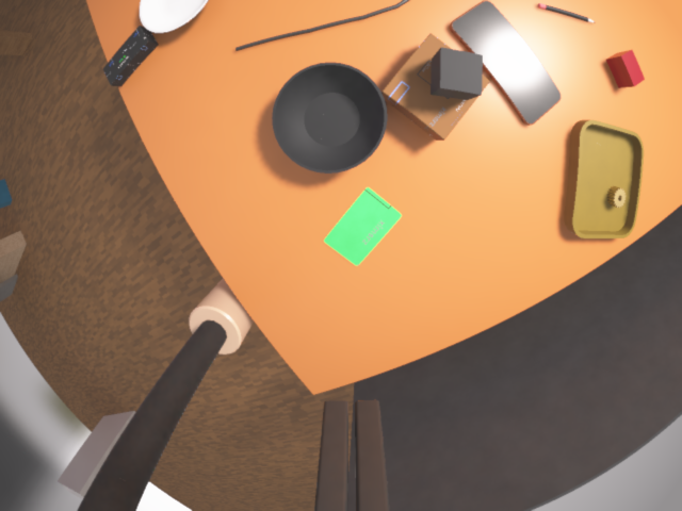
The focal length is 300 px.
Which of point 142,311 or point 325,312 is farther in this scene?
point 142,311

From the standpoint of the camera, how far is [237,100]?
30.7cm

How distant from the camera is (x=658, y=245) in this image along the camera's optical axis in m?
0.42

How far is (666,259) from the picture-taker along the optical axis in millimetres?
377

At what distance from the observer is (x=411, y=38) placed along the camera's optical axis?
0.27 metres

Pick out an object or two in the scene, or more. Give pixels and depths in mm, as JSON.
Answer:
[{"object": "bowl", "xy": [329, 117], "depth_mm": 306}, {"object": "card", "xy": [362, 227], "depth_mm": 354}, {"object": "block", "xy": [456, 73], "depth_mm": 215}, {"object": "phone", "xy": [507, 61], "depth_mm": 257}, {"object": "tray", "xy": [600, 174], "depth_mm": 293}, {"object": "box", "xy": [419, 95], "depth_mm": 260}]

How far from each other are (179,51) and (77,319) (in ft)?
7.90

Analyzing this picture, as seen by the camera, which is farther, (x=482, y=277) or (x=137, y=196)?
(x=137, y=196)

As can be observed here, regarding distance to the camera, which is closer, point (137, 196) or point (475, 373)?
point (475, 373)

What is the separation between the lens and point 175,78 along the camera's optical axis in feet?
0.97

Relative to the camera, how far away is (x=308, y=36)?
0.900 feet

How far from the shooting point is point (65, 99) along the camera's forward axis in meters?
1.04

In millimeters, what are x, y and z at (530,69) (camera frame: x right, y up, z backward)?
(227, 223, -256)

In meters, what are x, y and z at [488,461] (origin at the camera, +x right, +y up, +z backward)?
(0.226, -0.316, -0.339)

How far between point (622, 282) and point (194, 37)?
0.88 meters

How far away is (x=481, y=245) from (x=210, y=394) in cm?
195.6

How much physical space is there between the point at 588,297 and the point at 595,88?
431mm

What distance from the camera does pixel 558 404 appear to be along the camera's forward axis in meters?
0.35
